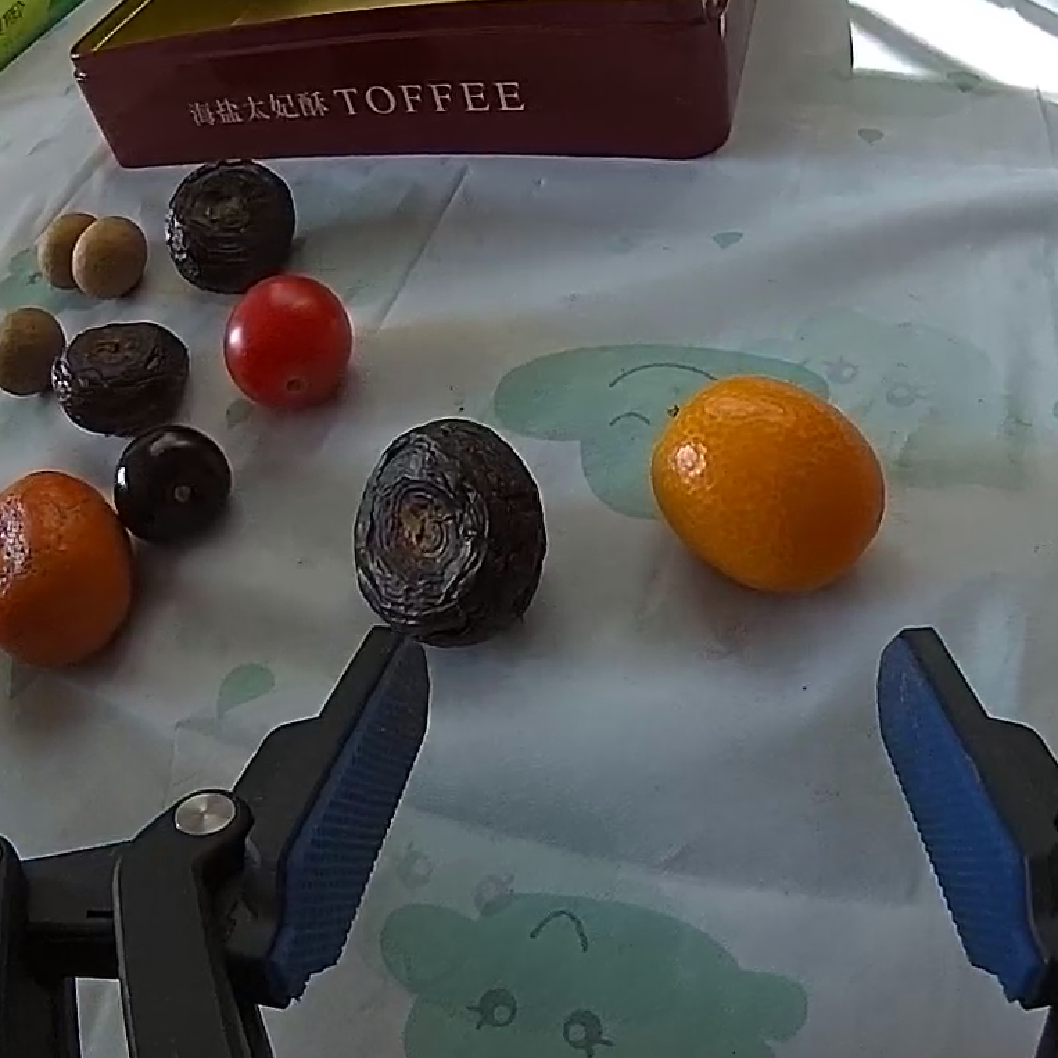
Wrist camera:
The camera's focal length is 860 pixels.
Along the camera's axes, how far is it from the empty red toffee tin at [437, 89] to the dark fruit at [447, 533] in each of left/right, up/down and forward/back?
(1) 0.03 metres left, 0.11 metres down and 0.09 metres back (2) 0.03 metres right, 0.11 metres up and 0.09 metres back (3) 0.03 metres left, 0.11 metres up and 0.09 metres back (4) 0.03 metres right, 0.11 metres down and 0.09 metres back
(4) 0.03 metres right, 0.11 metres down and 0.09 metres back
Is the small orange at [767, 483] more than 0.03 metres wide?
(1) Yes (2) No
(1) Yes
Toward which side of the frame must the small orange at [767, 483] be moved to get to the empty red toffee tin at [437, 89]? Select left or right.
(1) left (2) right
(1) left
With the camera as the reference point, is the empty red toffee tin at [437, 89] closer or farther than the small orange at [767, 483]?
(1) farther (2) closer
(1) farther
